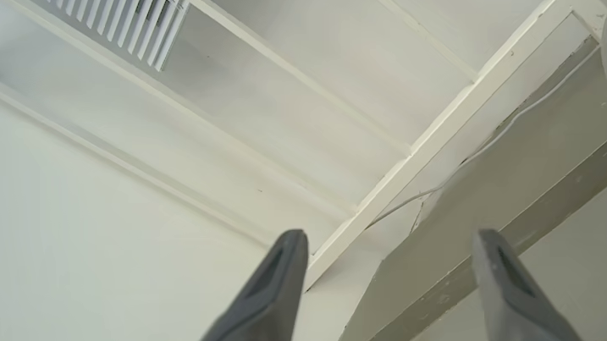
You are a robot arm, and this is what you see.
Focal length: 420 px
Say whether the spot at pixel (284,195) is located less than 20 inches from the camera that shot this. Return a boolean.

False

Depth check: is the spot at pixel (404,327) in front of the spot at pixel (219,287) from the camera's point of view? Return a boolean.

True

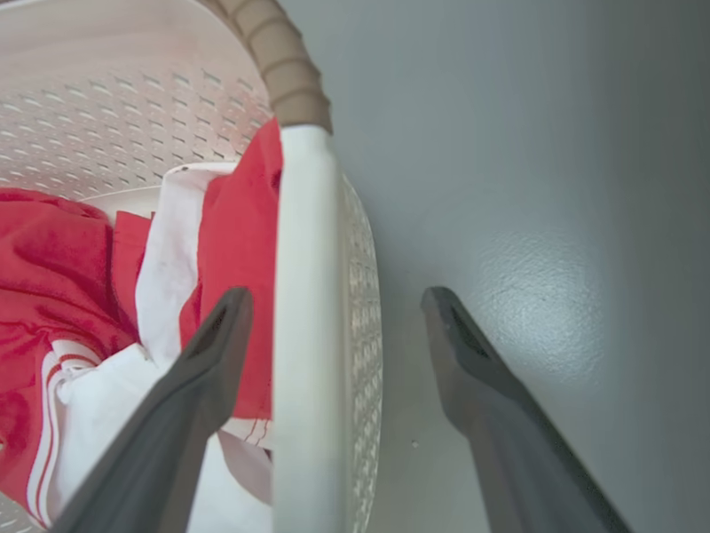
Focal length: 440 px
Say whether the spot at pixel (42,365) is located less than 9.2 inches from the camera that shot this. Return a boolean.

True

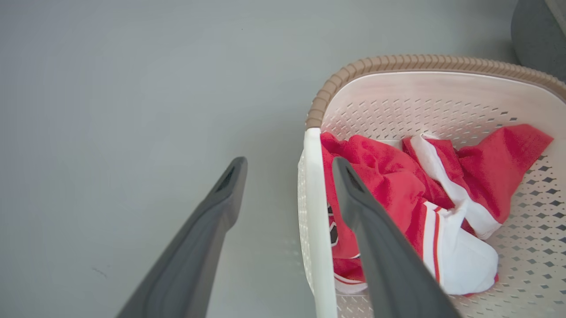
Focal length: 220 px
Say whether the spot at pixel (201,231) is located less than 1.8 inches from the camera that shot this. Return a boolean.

False

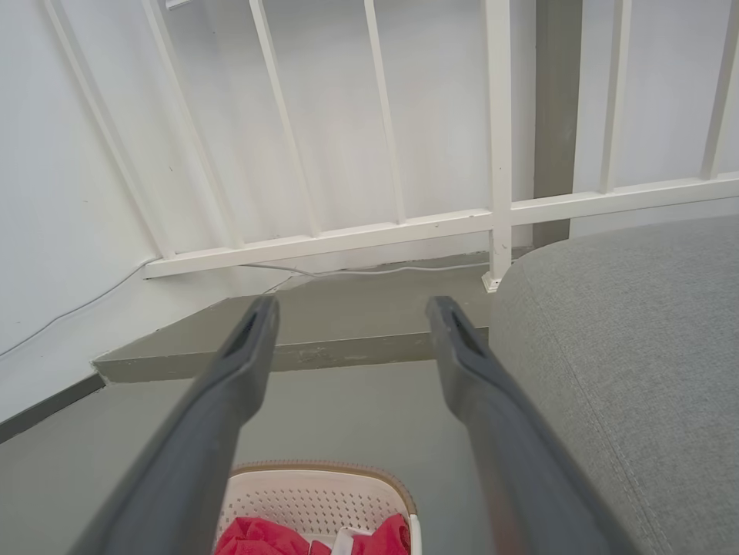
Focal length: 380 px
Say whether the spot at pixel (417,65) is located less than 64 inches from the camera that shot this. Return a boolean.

True

